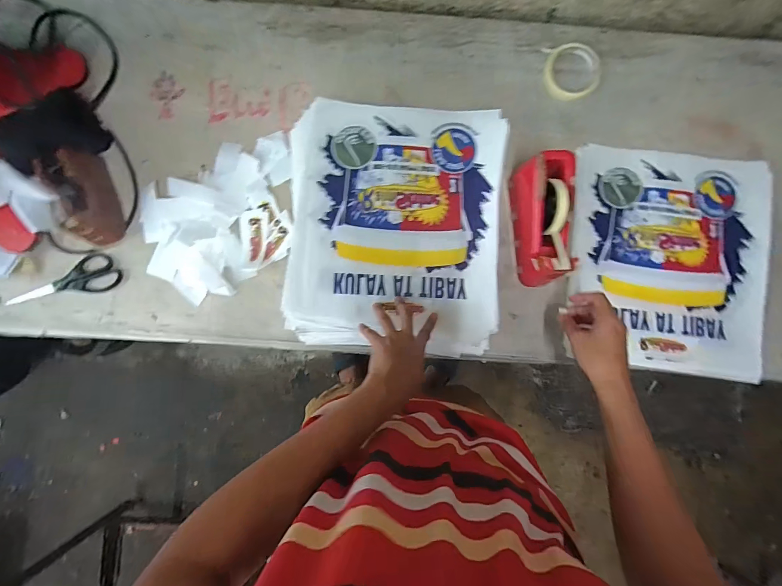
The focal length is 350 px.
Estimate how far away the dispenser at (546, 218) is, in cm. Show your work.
Edges: (541, 152), (543, 285)
True span: about 21.5 cm
Span in pixels = sqrt((543 - 541)^2 + (285 - 152)^2) = 133 px
Depth = focal length * true span / span in pixels = 350 * 21.5 / 133 = 56.6 cm
